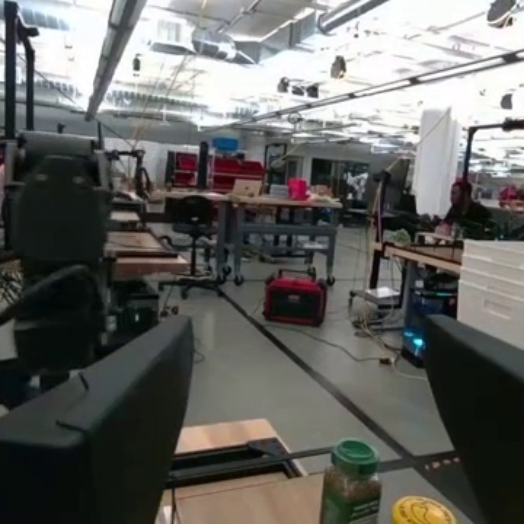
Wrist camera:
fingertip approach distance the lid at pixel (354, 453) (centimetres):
26
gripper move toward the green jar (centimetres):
right 7, then down 31, then forward 23
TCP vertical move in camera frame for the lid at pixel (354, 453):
down
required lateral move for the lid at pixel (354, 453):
right
